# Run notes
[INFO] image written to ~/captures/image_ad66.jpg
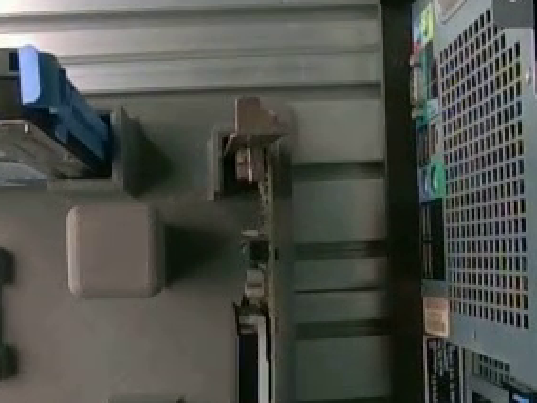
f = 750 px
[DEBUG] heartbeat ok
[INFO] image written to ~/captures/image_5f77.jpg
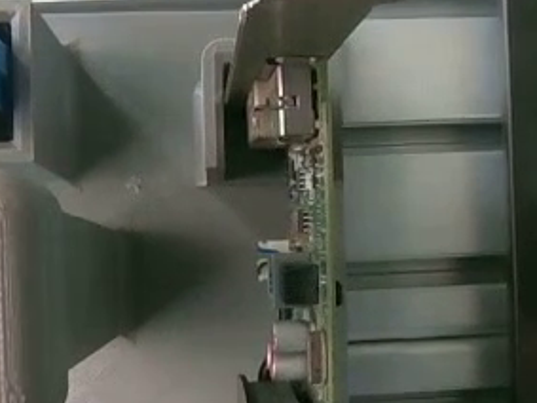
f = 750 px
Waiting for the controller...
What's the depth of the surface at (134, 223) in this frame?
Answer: roughly 8.4 in
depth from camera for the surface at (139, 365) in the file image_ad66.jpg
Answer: roughly 14.3 in
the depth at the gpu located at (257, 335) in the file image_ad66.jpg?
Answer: roughly 11.5 in
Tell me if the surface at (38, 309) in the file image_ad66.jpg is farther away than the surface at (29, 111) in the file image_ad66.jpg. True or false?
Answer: true
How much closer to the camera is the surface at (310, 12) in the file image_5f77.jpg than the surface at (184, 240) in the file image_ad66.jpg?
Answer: 10.4 in
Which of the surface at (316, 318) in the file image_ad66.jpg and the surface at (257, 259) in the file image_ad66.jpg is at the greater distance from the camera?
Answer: the surface at (316, 318) in the file image_ad66.jpg
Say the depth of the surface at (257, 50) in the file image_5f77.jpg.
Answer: roughly 5.0 in
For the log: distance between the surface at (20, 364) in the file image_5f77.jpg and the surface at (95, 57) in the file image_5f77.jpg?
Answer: roughly 6.3 in
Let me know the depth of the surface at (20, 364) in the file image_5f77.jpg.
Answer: roughly 2.9 in
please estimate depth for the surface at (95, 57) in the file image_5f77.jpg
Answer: roughly 8.7 in
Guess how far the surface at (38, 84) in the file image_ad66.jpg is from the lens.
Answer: roughly 8.3 in
